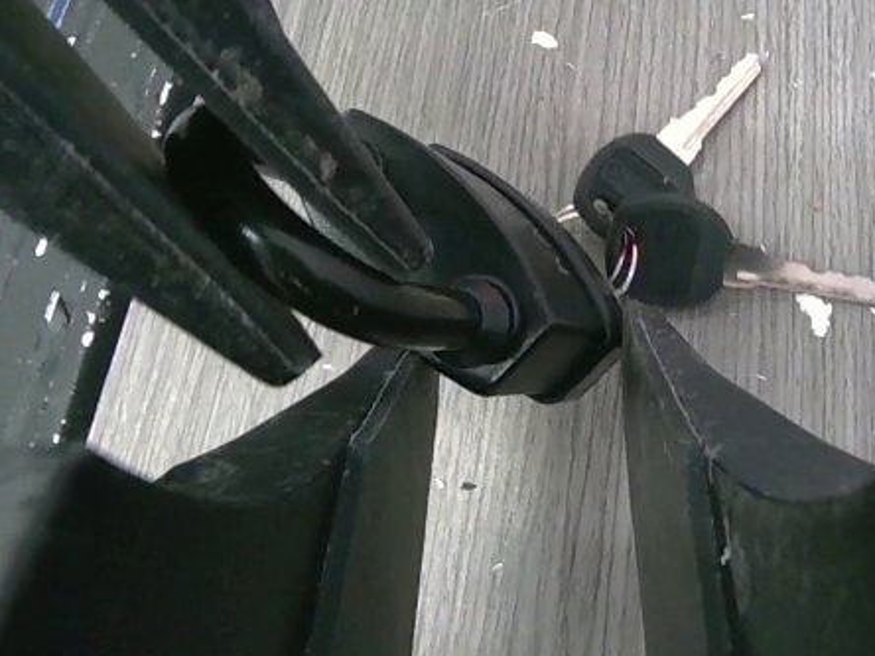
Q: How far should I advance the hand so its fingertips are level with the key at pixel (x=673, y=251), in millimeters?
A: around 25 millimeters
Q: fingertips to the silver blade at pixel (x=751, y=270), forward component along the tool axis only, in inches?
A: around 1.1 inches
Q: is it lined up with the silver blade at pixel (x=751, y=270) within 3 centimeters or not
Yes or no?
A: no
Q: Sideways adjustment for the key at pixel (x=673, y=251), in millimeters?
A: right 31 millimeters
